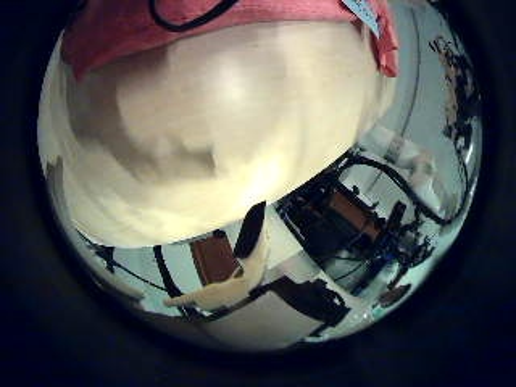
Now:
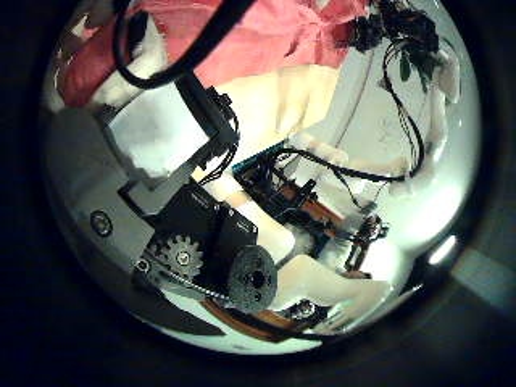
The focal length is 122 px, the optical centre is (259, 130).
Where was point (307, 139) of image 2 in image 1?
[386, 136]
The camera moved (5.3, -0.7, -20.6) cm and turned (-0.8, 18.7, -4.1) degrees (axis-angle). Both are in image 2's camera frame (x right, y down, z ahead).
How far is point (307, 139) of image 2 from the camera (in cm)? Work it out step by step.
In image 1: (386, 136)
Lens distortion: too large to triangulate
Estimated depth ≈ 58.9 cm
